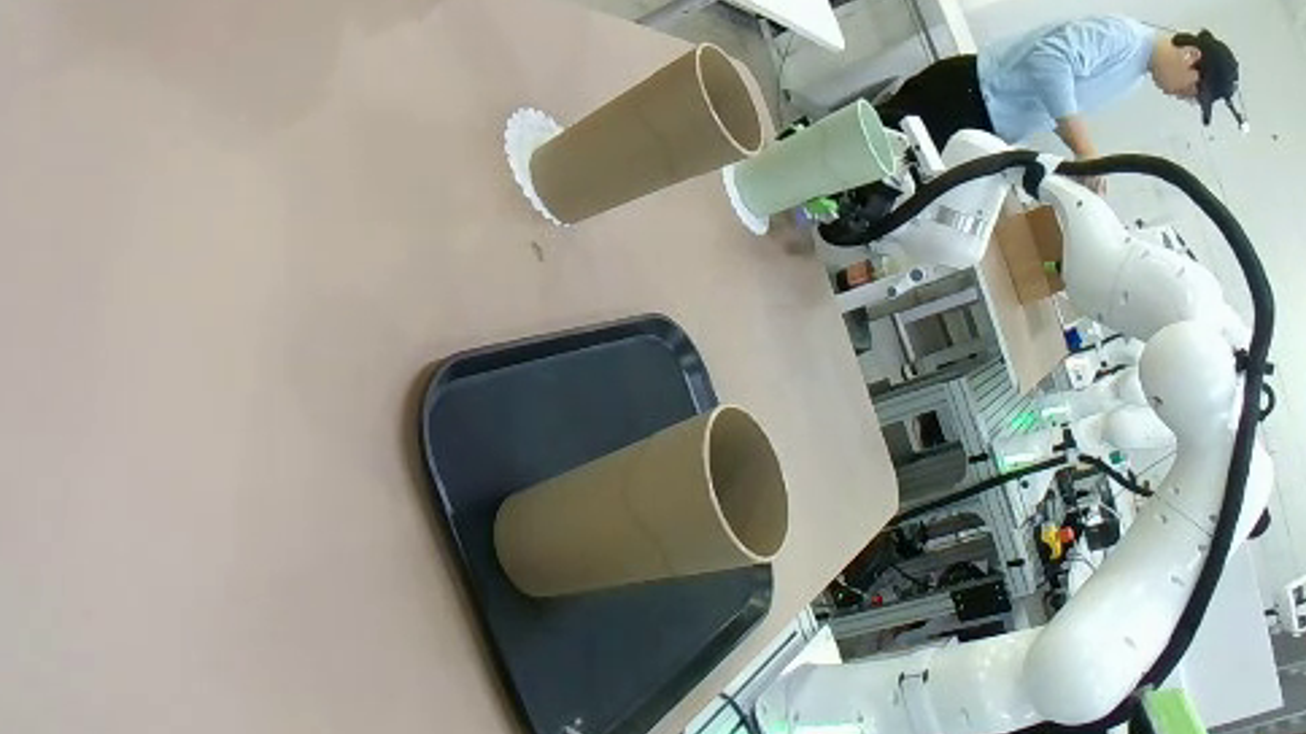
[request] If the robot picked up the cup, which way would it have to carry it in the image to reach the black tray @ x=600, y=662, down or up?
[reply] down
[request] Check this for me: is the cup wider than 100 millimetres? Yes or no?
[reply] No.
